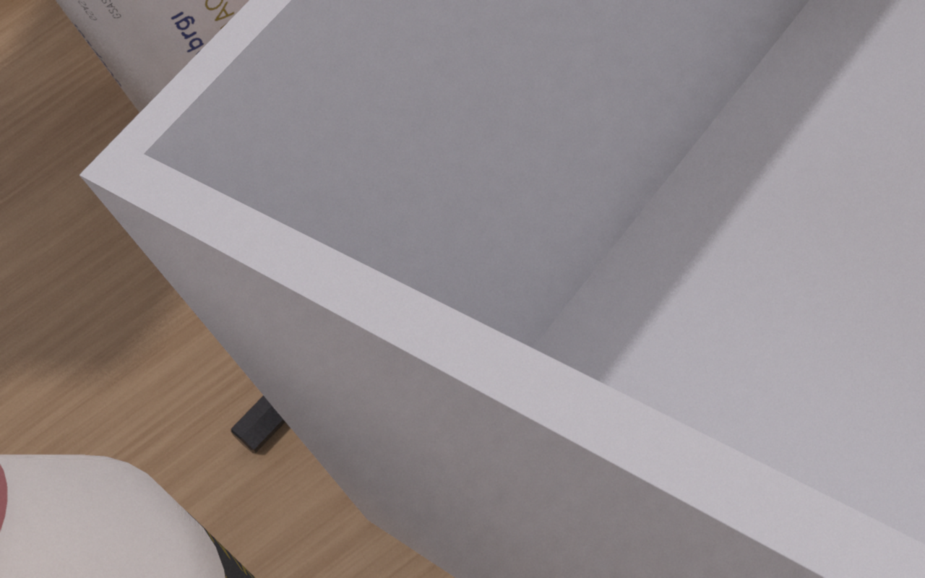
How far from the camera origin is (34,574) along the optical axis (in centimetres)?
19.4

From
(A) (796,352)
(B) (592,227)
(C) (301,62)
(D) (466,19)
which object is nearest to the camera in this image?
(C) (301,62)

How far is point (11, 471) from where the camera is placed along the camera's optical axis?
7.95 inches

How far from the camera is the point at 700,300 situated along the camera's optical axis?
12.49 inches

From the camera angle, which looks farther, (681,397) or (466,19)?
(681,397)

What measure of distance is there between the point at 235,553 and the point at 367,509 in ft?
0.13

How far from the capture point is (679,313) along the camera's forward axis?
317mm

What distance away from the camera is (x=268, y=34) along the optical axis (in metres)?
0.23

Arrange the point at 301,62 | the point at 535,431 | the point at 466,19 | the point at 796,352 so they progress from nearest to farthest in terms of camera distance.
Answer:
the point at 535,431, the point at 301,62, the point at 466,19, the point at 796,352

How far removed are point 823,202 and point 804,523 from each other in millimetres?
184

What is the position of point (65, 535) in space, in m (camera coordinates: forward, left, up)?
(0.199, 0.056, -0.035)

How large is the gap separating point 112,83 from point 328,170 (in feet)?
0.71

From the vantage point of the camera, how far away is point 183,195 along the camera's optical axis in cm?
21.6

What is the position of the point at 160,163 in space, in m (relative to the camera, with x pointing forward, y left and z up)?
(0.222, 0.047, 0.020)

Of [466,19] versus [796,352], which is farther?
[796,352]

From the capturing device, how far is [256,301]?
0.22 meters

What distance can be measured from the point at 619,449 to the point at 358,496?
0.14m

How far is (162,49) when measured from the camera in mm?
358

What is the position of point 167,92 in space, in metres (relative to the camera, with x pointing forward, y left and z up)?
(0.233, 0.049, 0.032)

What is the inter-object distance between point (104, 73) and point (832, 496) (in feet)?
0.92

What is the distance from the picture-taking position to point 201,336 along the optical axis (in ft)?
1.21

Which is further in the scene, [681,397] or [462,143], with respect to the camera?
[681,397]
